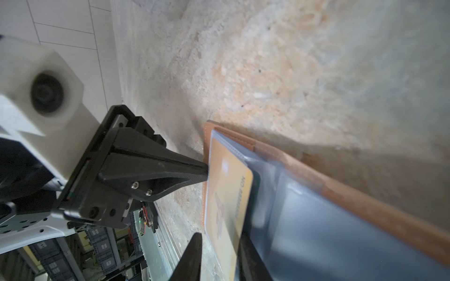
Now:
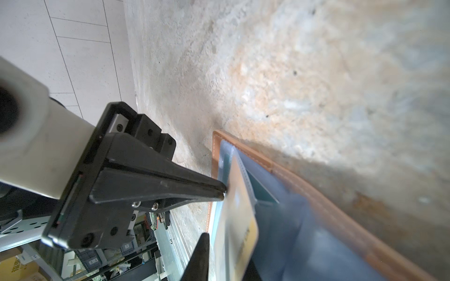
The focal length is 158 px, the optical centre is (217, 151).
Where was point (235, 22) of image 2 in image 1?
[216, 33]
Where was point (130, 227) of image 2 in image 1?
[124, 216]
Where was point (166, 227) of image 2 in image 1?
[154, 231]
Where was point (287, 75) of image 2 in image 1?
[255, 73]
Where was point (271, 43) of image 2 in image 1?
[243, 50]
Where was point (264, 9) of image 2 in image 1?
[237, 25]
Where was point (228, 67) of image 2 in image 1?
[211, 69]
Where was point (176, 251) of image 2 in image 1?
[164, 254]
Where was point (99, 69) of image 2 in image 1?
[84, 75]
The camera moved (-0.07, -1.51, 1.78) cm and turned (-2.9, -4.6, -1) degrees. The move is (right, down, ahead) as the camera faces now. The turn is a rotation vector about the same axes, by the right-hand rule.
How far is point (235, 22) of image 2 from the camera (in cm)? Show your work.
Same point in image 1: (216, 33)
Lens distortion: small, but non-square pixels can throw off triangulation
Depth ≈ 8.6 cm
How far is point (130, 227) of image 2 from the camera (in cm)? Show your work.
Same point in image 1: (124, 216)
Lens distortion: small, but non-square pixels can throw off triangulation
Depth ≈ 14.1 cm
